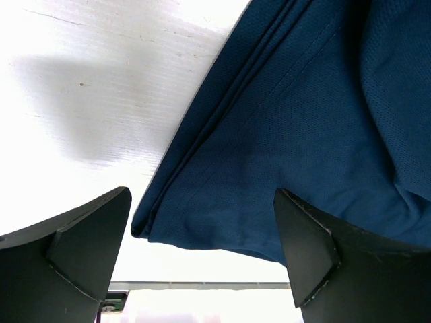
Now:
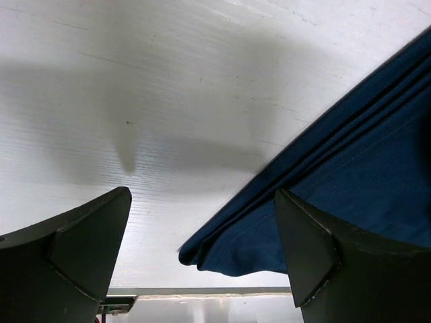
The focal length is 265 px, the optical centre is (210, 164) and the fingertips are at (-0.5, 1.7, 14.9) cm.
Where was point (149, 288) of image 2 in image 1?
[138, 282]
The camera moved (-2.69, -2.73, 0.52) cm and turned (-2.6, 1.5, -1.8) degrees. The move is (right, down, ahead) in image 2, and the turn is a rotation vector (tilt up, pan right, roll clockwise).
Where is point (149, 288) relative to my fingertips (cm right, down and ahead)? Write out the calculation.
In image 1: (138, 282)
Lens distortion: small
Corrected for the turn = (138, 282) rotated by (2.6, -1.5, 1.8) degrees = (128, 266)
Disparity in y = 266 − 288 = -22 px
Pixels from centre = 266 − 164 = 102 px
Depth = (focal length × move down − pixels from centre × move ahead) / disparity = (265 × (-2.73) − 102 × 0.52) / (-22) = (-723.45 − 53.04) / (-22) = -776.49 / (-22) = 35.3 cm
Right of the camera ≈ -8.1 cm
Down from the camera ≈ 16.7 cm
From the fingertips = (right, down, depth) − fingertips = (-8.1, 16.7, 35.3) − (-0.5, 1.7, 14.9) = (-7.6, 15.0, 20.4) cm
Between the fingers? no
